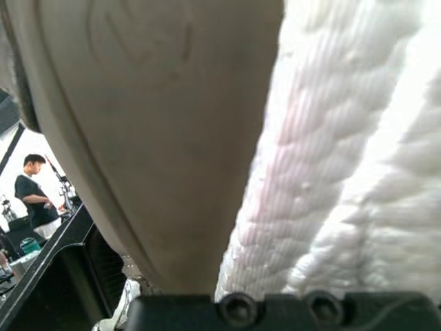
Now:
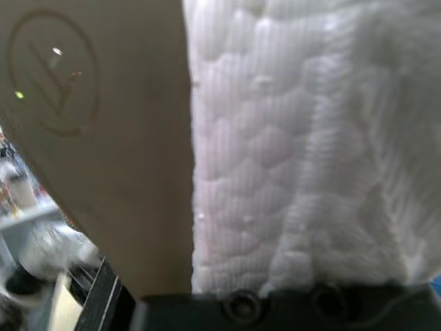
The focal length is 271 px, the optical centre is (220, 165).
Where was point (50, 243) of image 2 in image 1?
hidden
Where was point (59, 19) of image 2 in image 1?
out of view
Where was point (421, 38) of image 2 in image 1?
out of view
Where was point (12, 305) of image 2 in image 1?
out of view
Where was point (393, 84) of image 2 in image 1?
out of view
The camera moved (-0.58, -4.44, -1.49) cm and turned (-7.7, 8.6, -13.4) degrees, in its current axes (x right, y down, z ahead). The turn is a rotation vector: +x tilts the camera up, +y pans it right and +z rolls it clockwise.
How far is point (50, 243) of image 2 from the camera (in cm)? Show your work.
Same point in image 1: hidden, so can't triangulate
Estimated depth: about 35.8 cm
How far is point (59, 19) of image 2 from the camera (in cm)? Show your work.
Same point in image 1: out of view, so can't triangulate
Estimated depth: about 5.5 cm
